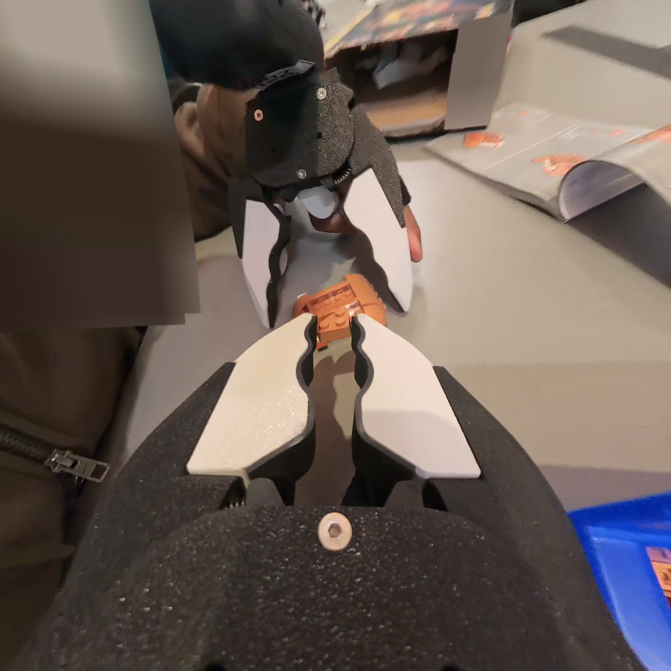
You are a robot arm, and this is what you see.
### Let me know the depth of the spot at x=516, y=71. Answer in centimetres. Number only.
40.0

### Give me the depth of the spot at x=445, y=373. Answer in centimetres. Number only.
9.3

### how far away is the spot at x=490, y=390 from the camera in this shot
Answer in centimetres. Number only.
16.4

